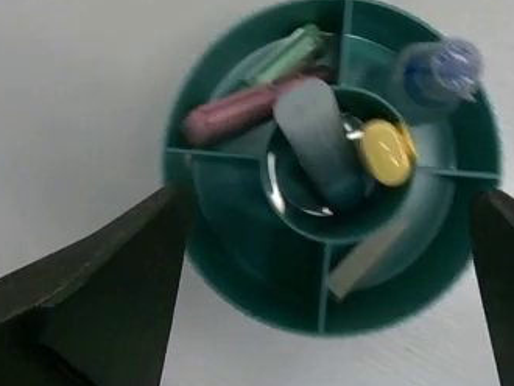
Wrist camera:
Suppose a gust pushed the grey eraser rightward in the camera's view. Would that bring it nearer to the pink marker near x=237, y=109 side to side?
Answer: no
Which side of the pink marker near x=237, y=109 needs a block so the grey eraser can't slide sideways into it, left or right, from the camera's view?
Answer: right
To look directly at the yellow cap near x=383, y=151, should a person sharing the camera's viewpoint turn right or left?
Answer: right
